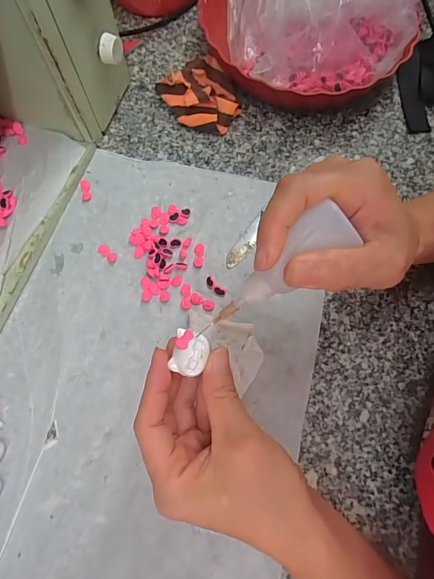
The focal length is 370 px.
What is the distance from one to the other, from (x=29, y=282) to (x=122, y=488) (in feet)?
0.683

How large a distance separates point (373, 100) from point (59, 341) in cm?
44.3

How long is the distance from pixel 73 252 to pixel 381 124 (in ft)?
1.226

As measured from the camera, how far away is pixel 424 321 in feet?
1.147

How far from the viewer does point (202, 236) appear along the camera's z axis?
1.239ft

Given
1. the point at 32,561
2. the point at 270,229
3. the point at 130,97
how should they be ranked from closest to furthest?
the point at 270,229
the point at 32,561
the point at 130,97

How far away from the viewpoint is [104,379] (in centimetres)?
33.0

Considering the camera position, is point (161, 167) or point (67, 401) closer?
point (67, 401)

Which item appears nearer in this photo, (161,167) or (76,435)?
(76,435)

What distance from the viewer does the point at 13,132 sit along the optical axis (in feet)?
1.324

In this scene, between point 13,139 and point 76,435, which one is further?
point 13,139

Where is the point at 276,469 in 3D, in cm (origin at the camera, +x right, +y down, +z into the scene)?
(3.1, 9.3, 19.0)

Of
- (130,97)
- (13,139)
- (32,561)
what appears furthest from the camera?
(130,97)

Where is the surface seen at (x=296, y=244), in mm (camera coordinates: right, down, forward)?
(39, -22, 181)

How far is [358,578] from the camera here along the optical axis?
0.668ft

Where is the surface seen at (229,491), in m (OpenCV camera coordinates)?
(0.006, 0.100, 0.184)

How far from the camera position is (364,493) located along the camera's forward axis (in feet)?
0.987

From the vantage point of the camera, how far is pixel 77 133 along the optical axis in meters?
0.398

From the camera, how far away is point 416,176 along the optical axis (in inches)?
15.94

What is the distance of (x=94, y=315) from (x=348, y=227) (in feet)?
0.821

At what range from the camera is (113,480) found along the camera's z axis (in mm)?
302

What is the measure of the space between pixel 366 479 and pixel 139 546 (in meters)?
0.189

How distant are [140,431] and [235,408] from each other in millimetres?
53
